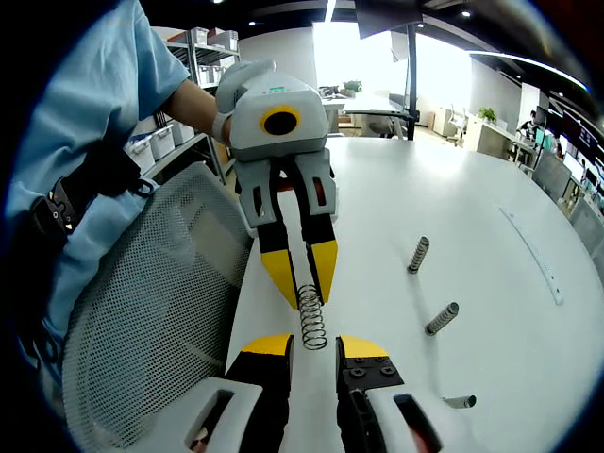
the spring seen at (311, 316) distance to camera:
0.135 metres.
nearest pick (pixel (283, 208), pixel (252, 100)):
Pixel (252, 100).
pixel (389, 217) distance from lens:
0.331 metres.
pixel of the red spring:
Not visible.
